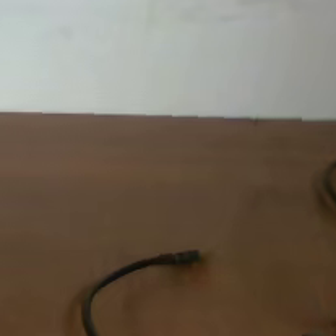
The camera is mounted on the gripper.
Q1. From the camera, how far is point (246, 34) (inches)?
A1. 23.6

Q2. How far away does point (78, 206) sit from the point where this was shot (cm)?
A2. 45.5

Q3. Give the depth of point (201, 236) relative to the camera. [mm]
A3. 435

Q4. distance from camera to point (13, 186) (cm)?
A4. 47.6

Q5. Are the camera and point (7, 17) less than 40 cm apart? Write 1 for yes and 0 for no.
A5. 0

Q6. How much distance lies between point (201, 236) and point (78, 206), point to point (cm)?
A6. 10.6

